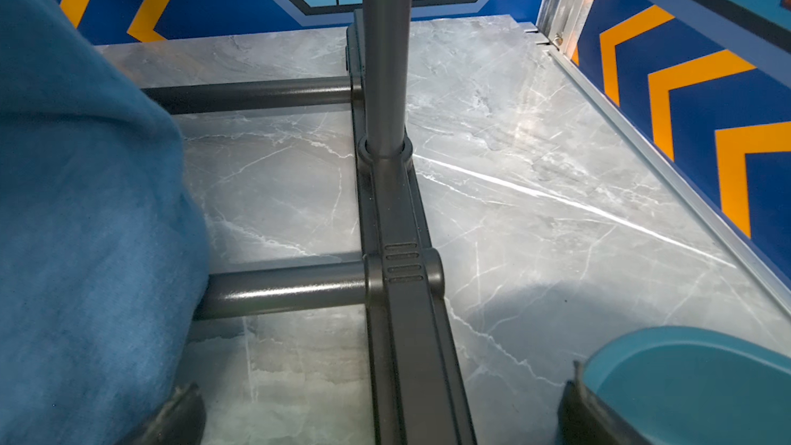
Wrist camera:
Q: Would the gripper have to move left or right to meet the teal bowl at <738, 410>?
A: right
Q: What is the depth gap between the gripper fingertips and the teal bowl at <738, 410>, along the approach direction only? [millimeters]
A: 15
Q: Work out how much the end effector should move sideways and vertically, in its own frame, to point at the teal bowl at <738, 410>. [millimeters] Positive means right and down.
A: (118, 25)
